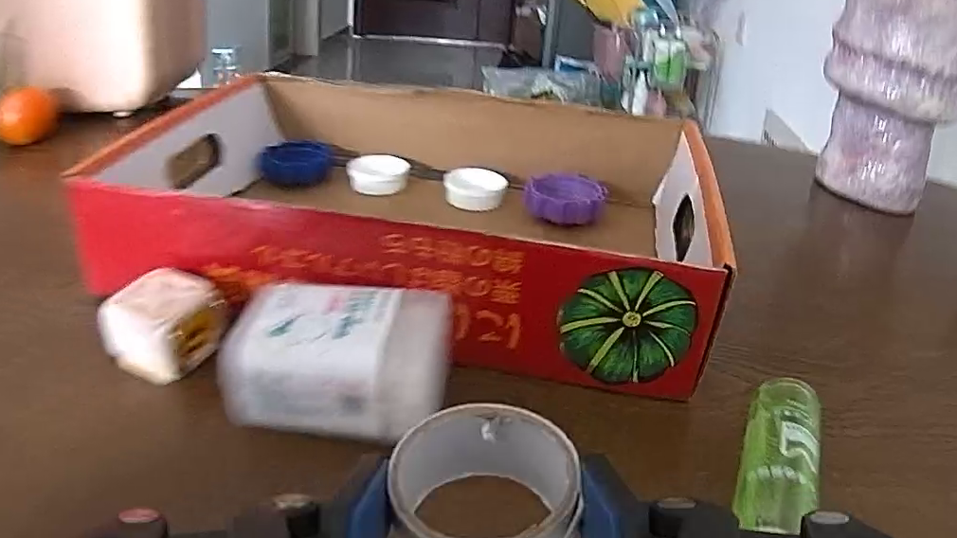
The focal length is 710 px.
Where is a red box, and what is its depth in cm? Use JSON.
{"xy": [616, 303], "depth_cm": 29.2}
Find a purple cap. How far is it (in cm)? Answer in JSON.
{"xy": [553, 197], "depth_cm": 46.4}
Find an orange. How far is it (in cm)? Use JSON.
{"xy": [27, 116], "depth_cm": 54.0}
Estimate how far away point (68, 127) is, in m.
0.603
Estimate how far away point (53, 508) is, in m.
0.226
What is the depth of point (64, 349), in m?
0.309
